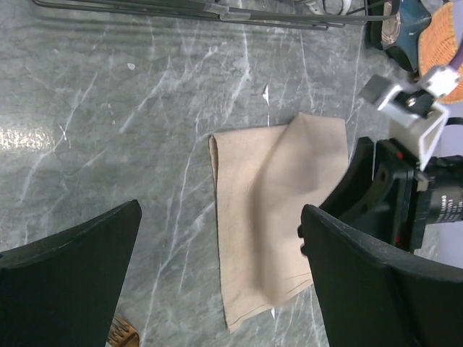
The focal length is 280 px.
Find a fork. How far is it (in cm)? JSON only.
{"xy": [123, 335], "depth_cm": 28.0}
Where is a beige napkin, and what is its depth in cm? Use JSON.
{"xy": [273, 170], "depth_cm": 39.1}
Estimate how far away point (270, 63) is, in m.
0.381
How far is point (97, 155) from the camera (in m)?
0.264
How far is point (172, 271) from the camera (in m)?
0.311
